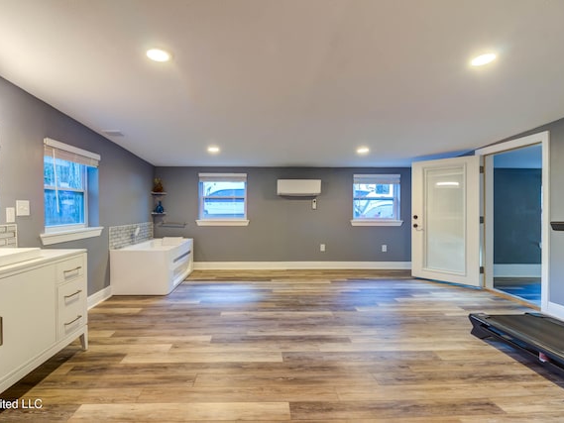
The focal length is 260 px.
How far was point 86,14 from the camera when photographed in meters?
1.31

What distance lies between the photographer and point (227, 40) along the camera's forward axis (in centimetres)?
153

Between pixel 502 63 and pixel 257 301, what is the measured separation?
318cm

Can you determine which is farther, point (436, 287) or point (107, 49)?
point (436, 287)

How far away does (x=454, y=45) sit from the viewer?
1596 mm

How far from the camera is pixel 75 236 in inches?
109

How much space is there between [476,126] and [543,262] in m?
1.73

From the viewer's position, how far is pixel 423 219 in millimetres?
4385

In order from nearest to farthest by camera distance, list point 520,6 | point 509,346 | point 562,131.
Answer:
1. point 520,6
2. point 509,346
3. point 562,131

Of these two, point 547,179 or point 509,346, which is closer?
point 509,346

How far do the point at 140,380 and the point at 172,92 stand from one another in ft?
7.20

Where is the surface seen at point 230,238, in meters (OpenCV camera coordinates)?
(-1.04, 0.53, 5.12)

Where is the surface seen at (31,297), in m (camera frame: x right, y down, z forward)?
(-1.55, 0.53, 1.55)

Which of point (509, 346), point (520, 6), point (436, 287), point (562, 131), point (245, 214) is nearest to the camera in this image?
point (520, 6)

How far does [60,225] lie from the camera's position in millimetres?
2712

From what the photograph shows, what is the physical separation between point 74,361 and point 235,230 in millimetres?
3340

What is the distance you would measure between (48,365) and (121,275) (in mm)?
1644

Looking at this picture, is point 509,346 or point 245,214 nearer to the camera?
point 509,346

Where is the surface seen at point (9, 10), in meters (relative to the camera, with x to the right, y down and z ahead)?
(-1.39, -1.02, 1.27)

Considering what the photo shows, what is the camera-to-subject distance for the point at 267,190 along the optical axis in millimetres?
5137

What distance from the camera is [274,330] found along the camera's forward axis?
99.1 inches

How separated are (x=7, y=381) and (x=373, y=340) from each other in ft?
8.35

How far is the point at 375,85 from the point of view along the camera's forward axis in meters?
2.07
